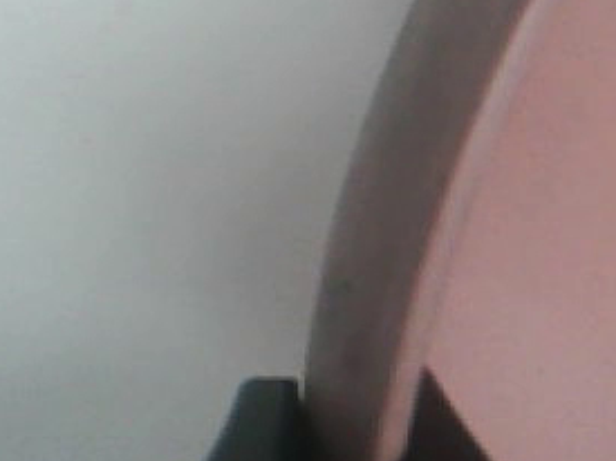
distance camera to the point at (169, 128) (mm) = 199
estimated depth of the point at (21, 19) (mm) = 180
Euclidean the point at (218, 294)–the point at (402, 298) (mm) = 127
